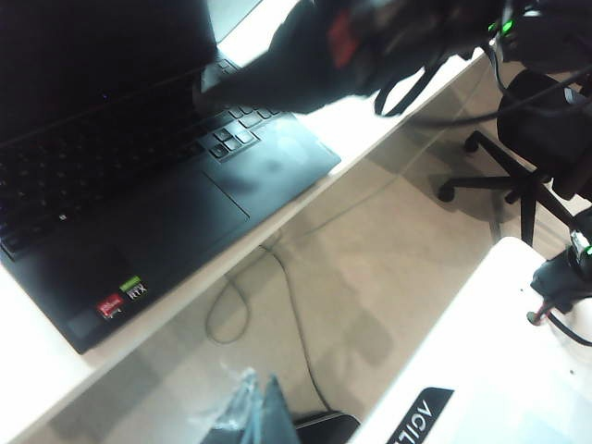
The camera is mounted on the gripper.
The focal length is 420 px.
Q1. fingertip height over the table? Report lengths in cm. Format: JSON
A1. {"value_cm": 27.9}

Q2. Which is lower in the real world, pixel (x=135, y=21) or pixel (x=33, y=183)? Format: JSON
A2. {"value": "pixel (x=33, y=183)"}

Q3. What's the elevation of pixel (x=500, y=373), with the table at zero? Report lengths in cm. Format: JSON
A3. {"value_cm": 0.0}

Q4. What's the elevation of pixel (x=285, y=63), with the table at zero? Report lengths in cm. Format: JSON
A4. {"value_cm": 23.4}

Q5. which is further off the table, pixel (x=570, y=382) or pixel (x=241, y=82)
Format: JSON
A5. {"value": "pixel (x=241, y=82)"}

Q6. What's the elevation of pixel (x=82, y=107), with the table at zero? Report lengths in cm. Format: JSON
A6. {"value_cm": 1.9}

